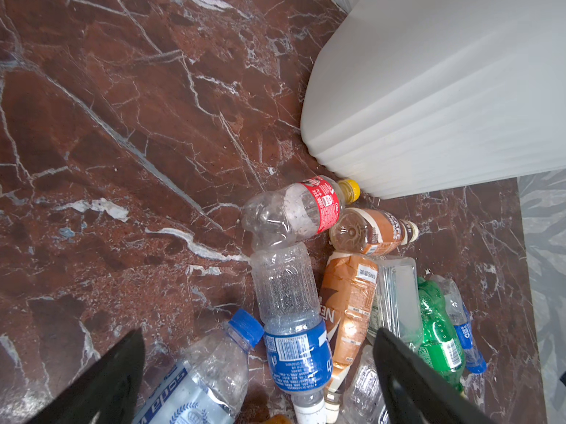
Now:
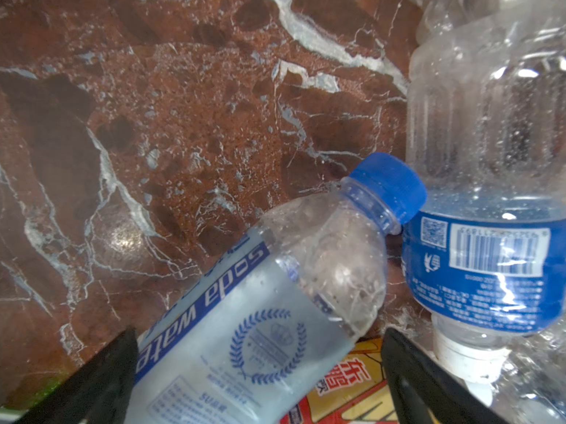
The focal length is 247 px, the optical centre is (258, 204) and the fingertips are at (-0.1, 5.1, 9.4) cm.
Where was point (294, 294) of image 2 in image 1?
[199, 393]
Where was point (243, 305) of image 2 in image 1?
[174, 404]
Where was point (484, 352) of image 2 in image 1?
[313, 407]
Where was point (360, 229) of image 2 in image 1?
[231, 351]
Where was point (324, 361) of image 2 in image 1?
out of view
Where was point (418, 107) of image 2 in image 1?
[255, 280]
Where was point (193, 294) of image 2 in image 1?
[144, 411]
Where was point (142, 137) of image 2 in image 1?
[112, 319]
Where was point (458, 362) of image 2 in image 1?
[303, 420]
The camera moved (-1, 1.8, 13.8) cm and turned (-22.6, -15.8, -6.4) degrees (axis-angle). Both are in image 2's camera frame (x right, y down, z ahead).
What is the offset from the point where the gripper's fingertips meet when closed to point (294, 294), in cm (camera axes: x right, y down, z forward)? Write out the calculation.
Match in image 1: (199, 393)
Lens distortion: small
With the camera's turn undone = (199, 393) rotated by (22.6, 15.8, 6.4) degrees = (261, 264)
Parallax in x = 261 - 294 = -33 px
Pixels from centre = 261 - 258 = 3 px
Depth = (focal length × move right - pixels from centre × move ahead) / parallax = (247 × (-1) - 3 × 13.8) / (-33) = (-247 - 41.4) / (-33) = -288.4 / (-33) = 8.7 cm
Right of the camera ≈ 1.3 cm
Down from the camera ≈ 3.0 cm
Offset = (right, down, depth) - fingertips = (1.3, 3.0, 8.7) - (-0.1, 5.1, 9.4) = (1.4, -2.1, -0.7) cm
Between the fingers? no
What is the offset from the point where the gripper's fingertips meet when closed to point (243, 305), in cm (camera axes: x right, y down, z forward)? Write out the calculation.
Match in image 1: (174, 404)
Lens distortion: small, but non-square pixels can throw off triangulation
Depth by eye ≈ 8.8 cm
Right of the camera ≈ -0.6 cm
Down from the camera ≈ 3.4 cm
Offset = (right, down, depth) - fingertips = (-0.6, 3.4, 8.8) - (-0.1, 5.1, 9.4) = (-0.5, -1.7, -0.6) cm
Between the fingers? maybe
